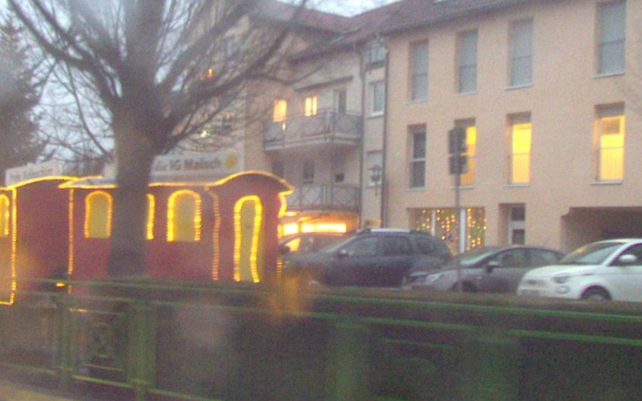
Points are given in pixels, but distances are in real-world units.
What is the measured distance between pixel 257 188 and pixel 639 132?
15065 mm

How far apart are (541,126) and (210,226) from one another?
16644 mm

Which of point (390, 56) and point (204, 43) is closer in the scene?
point (204, 43)

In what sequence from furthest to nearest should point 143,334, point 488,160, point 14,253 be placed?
point 488,160, point 14,253, point 143,334

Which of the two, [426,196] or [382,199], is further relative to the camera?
[382,199]

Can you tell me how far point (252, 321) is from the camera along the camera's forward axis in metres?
5.96

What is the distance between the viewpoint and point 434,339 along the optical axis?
509cm

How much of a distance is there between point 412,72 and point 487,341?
2511 centimetres

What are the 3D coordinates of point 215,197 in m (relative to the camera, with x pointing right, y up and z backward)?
(-1.46, 0.05, -11.10)

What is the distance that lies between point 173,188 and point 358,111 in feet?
74.4

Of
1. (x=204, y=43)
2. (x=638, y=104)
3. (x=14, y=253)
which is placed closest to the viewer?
(x=204, y=43)

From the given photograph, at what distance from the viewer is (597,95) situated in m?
24.3

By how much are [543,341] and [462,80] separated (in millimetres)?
23955

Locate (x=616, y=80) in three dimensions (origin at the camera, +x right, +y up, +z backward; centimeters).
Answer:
(825, 326, -2388)

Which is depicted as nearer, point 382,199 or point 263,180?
point 263,180

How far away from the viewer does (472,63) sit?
27.7 m

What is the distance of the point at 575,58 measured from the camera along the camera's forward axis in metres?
24.8

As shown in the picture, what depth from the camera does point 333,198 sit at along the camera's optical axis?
32.2m

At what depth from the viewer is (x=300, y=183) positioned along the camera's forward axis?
36675mm

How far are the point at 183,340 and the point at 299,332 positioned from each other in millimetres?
1179

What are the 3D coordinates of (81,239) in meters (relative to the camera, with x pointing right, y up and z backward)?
(-3.68, -0.57, -12.29)

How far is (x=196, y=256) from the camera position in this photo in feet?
36.8

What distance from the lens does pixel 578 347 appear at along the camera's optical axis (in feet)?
15.2
